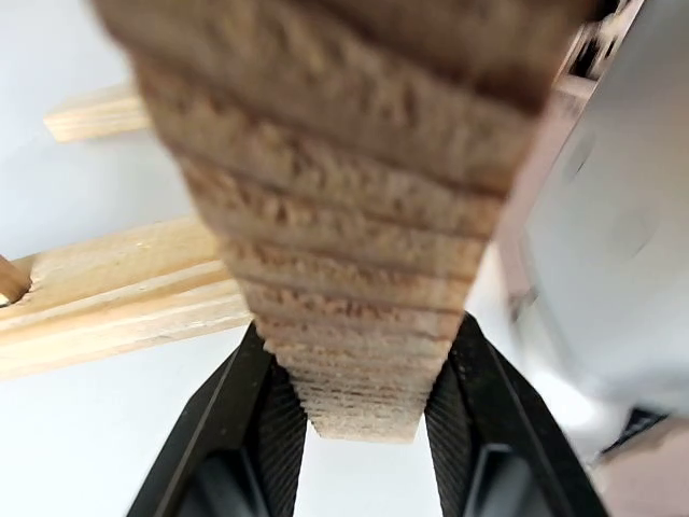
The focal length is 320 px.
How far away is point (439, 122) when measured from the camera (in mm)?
35

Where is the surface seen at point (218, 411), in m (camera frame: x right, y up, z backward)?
(-0.024, -0.023, -0.058)

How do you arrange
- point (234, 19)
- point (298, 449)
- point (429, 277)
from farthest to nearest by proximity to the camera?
point (298, 449) → point (429, 277) → point (234, 19)

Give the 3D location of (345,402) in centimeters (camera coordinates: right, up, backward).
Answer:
(-0.2, -2.8, -7.5)

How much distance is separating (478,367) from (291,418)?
0.040m

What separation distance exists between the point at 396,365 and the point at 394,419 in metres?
0.025

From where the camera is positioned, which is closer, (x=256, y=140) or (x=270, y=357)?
(x=256, y=140)

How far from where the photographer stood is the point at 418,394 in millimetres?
71

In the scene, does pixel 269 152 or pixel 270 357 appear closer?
pixel 269 152

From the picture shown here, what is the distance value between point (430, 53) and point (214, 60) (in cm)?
2.1

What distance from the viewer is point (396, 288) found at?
5.2 cm

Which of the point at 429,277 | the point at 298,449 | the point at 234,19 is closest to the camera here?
the point at 234,19

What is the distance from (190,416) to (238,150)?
0.156ft

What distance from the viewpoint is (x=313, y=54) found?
3.1cm

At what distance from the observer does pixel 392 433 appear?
9.1cm

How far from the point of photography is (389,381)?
0.068 meters

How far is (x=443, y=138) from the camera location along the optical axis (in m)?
0.036

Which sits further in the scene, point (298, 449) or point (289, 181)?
point (298, 449)

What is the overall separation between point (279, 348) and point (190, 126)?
40 millimetres

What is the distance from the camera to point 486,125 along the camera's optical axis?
35mm

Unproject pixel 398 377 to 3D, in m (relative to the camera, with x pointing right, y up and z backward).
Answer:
(0.009, -0.020, -0.067)

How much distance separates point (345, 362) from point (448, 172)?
0.132 ft

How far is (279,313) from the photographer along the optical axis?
5.7cm
